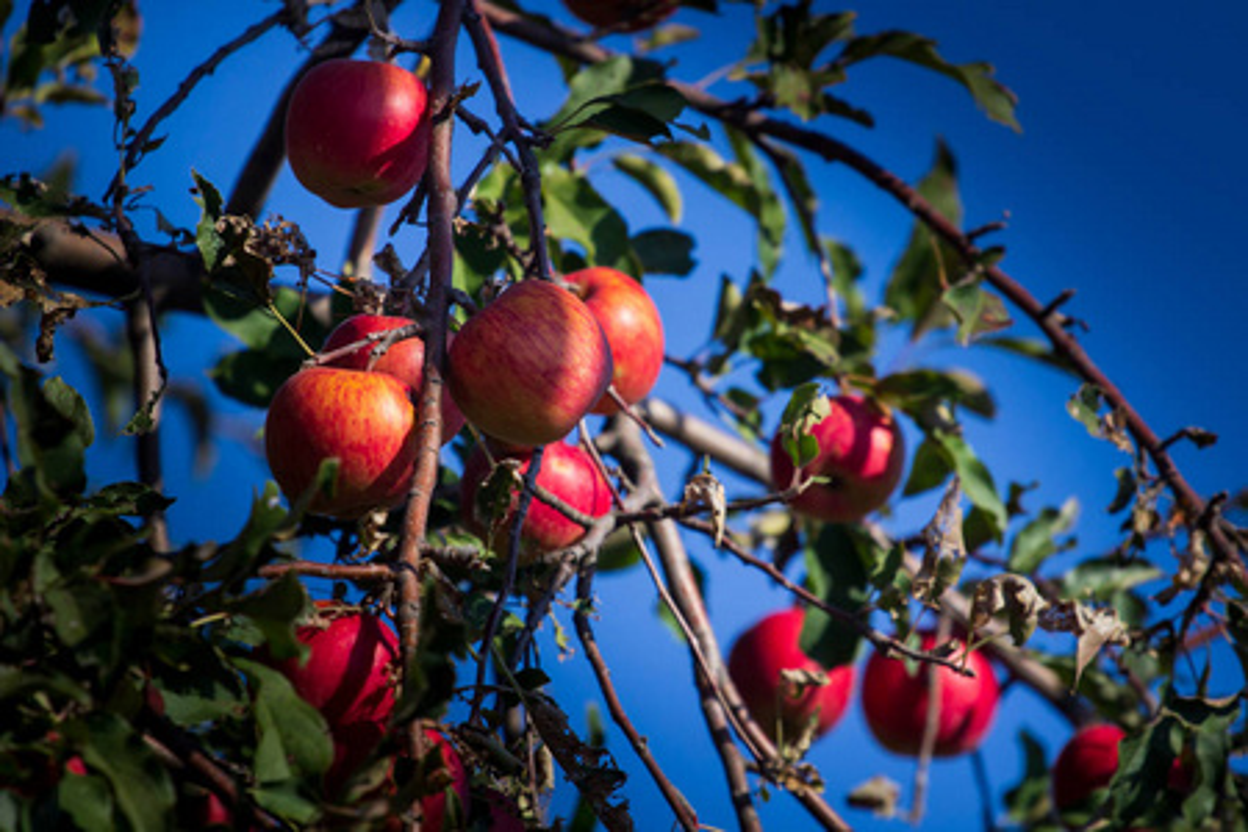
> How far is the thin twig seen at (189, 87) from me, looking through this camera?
83.4 cm
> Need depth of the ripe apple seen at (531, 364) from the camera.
75.0 cm
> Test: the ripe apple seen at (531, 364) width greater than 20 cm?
nope
